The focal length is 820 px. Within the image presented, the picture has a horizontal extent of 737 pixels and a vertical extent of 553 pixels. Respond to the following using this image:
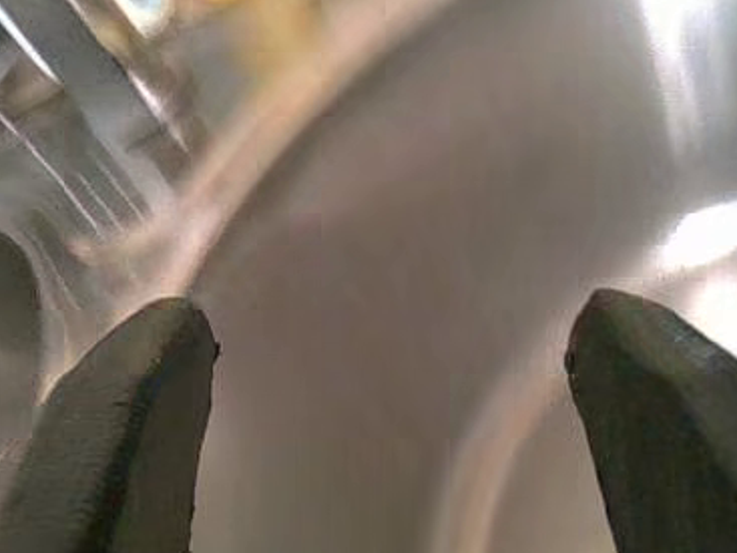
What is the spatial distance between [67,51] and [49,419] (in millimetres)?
216

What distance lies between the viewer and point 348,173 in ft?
0.83

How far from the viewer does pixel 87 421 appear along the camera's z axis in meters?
0.07

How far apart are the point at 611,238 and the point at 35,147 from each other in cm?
24.2

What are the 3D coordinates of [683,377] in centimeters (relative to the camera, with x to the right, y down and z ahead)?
(2.9, 0.9, 7.7)

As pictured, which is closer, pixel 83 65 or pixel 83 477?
pixel 83 477

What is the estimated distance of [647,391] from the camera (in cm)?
8.1

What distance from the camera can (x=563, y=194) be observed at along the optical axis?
0.930ft

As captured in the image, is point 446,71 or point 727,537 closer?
point 727,537

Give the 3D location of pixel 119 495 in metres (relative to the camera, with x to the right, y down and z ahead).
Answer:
(-0.019, 0.017, 0.062)

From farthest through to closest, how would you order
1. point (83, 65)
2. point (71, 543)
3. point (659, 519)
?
point (83, 65) > point (659, 519) > point (71, 543)

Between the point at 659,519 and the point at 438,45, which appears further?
the point at 438,45

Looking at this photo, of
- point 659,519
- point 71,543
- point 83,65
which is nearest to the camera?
point 71,543

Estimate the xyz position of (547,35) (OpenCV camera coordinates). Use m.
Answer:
(0.057, -0.077, 0.263)

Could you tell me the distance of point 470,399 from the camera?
28.0 centimetres

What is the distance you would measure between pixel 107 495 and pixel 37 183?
0.29 meters

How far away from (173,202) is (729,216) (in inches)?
7.65

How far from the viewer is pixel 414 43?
261 mm

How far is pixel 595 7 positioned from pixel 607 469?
20.3cm

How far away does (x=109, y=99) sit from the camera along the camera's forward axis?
0.27m

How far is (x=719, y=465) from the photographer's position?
0.219 ft

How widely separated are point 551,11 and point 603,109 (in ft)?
0.12

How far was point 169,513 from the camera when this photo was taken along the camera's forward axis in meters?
0.08
